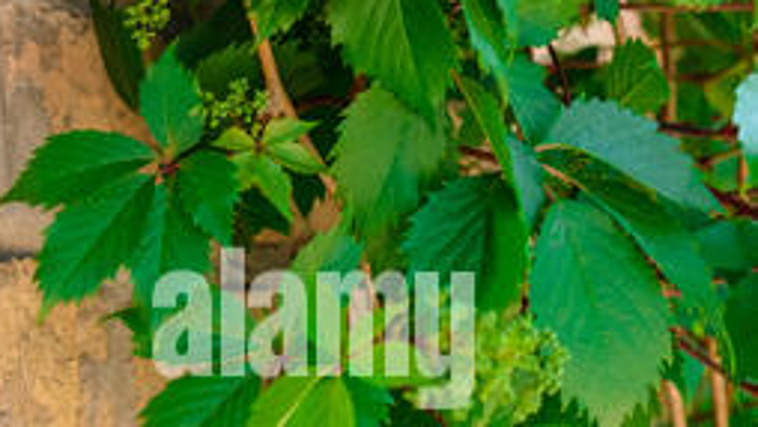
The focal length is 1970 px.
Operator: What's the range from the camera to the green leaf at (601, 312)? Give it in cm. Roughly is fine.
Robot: 65
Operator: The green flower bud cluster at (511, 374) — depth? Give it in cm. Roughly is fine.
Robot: 66
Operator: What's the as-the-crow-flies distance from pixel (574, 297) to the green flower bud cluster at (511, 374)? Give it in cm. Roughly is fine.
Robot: 3
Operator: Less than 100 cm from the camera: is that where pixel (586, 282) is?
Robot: yep
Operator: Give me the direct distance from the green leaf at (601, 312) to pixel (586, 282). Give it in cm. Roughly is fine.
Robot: 1
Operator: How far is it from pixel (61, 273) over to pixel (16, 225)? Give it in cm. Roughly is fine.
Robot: 7
